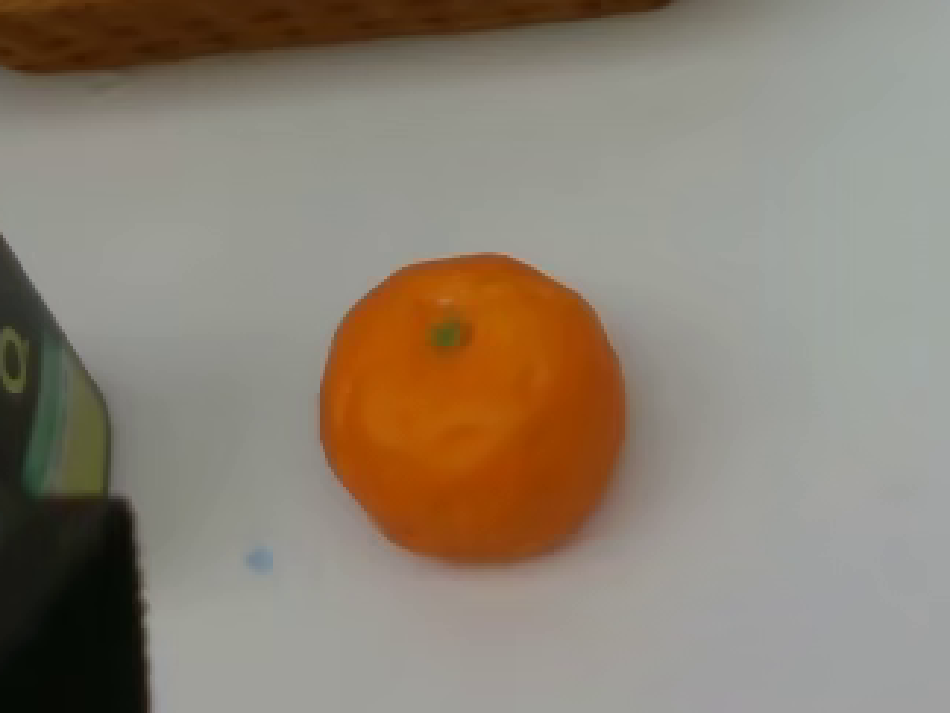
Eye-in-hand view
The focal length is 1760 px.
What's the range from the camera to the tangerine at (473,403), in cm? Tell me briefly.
The tangerine at (473,403) is at a depth of 39.0 cm.
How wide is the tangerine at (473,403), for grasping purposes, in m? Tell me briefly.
The tangerine at (473,403) is roughly 0.072 m across.
